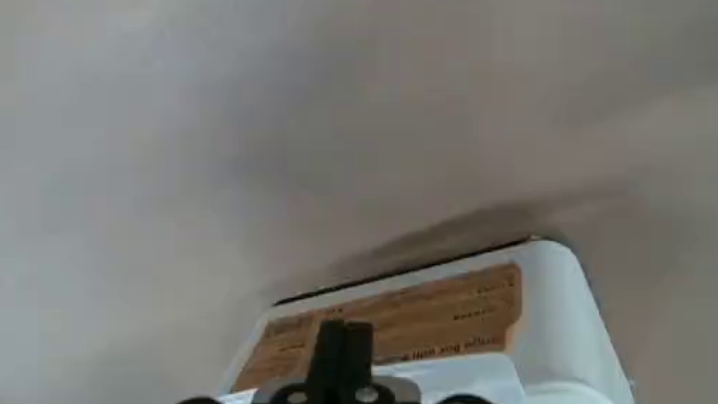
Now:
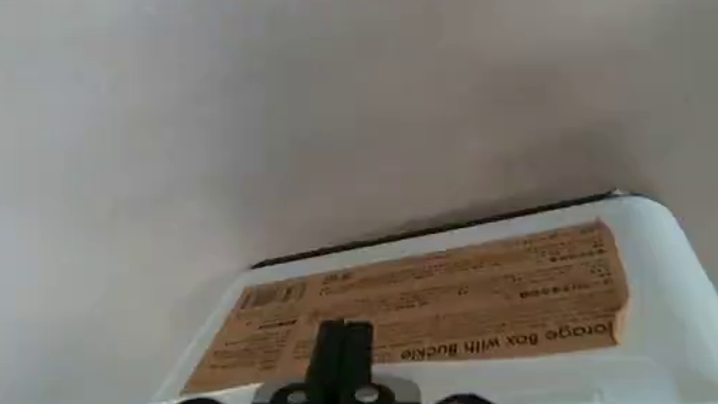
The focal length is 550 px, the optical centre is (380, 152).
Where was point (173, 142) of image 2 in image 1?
[209, 214]
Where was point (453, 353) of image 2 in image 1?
[405, 360]
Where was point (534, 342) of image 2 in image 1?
[457, 350]
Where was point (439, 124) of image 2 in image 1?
[399, 194]
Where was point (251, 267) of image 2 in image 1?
[272, 305]
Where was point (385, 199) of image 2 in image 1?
[367, 248]
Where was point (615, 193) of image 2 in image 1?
[531, 238]
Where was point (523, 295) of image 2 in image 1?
[456, 317]
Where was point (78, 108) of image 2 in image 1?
[139, 193]
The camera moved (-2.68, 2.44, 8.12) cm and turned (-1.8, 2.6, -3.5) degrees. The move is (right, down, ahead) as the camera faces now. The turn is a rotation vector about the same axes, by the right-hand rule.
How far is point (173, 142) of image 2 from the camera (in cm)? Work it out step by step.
Same point in image 1: (209, 214)
Lens distortion: small
Without the rotation = (209, 214) rotated by (1.8, -2.6, 3.5) degrees = (179, 186)
Shift in y = 186 - 142 = 44 px
Pixels from centre = 186 - 152 = 34 px
Depth = (focal length · move down - pixels from centre · move ahead) / shift = (550 · 2.44 - 34 · 8.12) / 44 = (1342 - 276.08) / 44 = 1065.92 / 44 = 24.2 cm
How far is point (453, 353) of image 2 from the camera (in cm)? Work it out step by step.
Same point in image 1: (405, 360)
Lens distortion: small
Without the rotation = (405, 360) rotated by (1.8, -2.6, 3.5) degrees = (368, 341)
Shift in x = 368 - 453 = -85 px
Pixels from centre = 368 - 380 = -12 px
Depth = (focal length · move right - pixels from centre · move ahead) / shift = (550 · (-2.68) - (-12) · 8.12) / (-85) = (-1474 - (-97.44)) / (-85) = -1376.56 / (-85) = 16.2 cm
